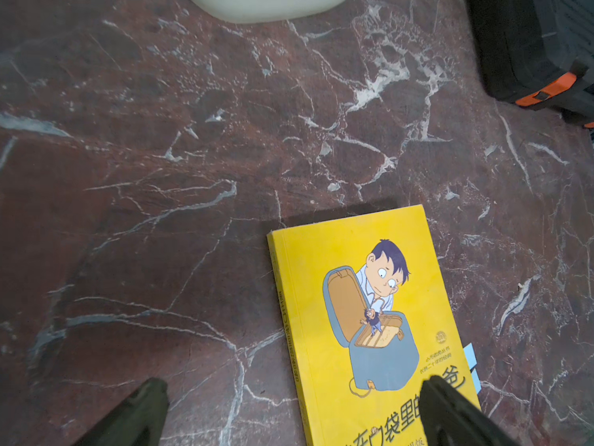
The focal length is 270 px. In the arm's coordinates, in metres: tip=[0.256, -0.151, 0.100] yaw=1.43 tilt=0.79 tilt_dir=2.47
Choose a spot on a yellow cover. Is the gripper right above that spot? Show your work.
Yellow cover: at (363, 363)
Going straight down, the gripper lands at: (229, 344)
Error right in the image ≈ 0.095 m
Error up in the image ≈ -0.018 m
Image right, in the arm's axes = (cos(yaw), sin(yaw)) = (cos(1.43), sin(1.43)) = (0.140, 0.990)
Image up, in the arm's axes = (-sin(yaw), cos(yaw)) = (-0.990, 0.140)
Move = error right × image right + error up × image up = 0.095 × (0.140, 0.990) + (-0.018) × (-0.990, 0.140) = (0.031, 0.092) m
Target = tip + move = (0.256, -0.151) + (0.031, 0.092) = (0.287, -0.059) m
Distance to move = √(0.031² + 0.092²) = 0.097 m
Lined up (within 0.02 m)? 0.097 ≥ 0.02, so no
